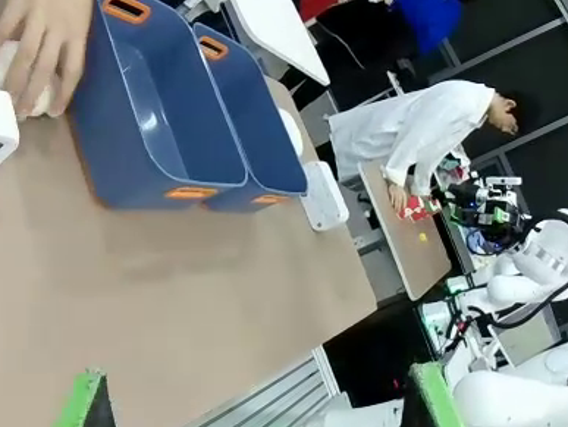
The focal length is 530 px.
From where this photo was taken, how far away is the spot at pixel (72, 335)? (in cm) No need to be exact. 45 cm
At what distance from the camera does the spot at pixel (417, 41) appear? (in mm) 3059 mm
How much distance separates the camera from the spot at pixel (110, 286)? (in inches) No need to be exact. 20 in
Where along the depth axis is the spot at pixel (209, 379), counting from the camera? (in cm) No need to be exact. 59 cm
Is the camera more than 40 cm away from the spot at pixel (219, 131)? Yes
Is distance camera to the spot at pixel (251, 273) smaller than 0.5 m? No
